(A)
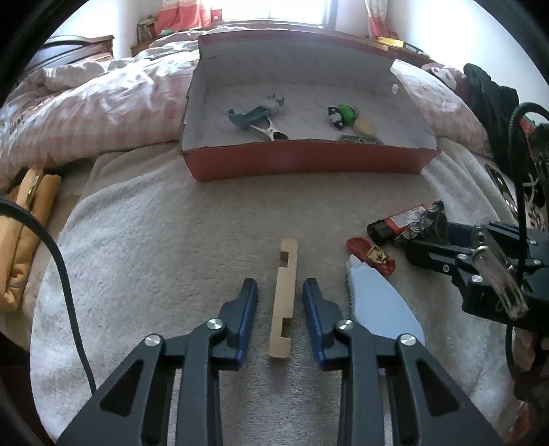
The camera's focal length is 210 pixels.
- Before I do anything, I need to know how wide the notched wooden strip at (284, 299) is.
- That'd be about 1.2 cm.
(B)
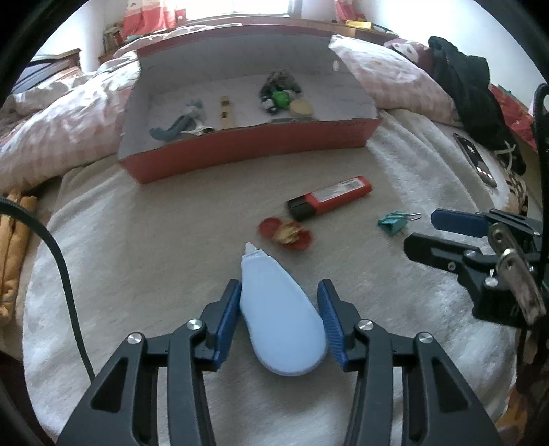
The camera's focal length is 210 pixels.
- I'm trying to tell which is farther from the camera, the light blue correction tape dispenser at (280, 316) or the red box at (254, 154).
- That's the red box.
